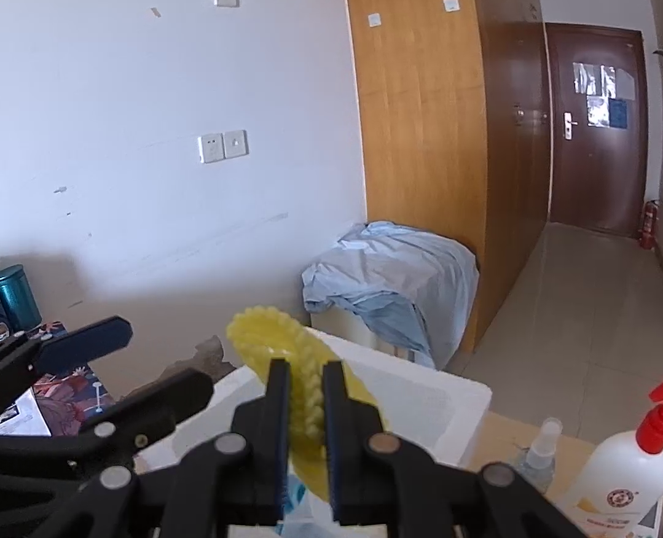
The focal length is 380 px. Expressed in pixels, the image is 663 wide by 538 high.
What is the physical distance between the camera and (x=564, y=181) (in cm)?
318.3

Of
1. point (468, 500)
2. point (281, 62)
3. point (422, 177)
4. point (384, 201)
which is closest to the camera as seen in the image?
point (468, 500)

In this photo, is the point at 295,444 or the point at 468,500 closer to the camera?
the point at 468,500

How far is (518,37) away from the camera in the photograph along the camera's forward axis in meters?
1.718

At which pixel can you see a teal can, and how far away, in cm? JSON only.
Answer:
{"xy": [16, 292], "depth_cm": 63.3}

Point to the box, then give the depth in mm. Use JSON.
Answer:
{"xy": [427, 397], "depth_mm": 249}

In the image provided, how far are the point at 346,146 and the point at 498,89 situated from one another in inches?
29.21

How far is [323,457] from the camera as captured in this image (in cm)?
10.4

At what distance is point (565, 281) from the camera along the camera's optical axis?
7.465 ft

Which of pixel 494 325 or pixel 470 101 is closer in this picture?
pixel 470 101

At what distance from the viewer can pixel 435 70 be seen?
132.6cm

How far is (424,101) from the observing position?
1411mm

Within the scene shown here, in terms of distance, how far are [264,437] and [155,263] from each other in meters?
1.054

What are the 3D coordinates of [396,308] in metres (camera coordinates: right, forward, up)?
(0.219, 1.258, -0.133)

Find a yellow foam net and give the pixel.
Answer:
(298, 384)

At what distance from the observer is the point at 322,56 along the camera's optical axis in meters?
1.365

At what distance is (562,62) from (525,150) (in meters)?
1.809

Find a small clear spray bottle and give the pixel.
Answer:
(541,452)

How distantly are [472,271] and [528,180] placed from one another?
1.155 metres

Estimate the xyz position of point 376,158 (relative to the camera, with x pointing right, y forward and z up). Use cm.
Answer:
(20.9, 166.4, 50.2)

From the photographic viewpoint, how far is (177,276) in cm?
108.1
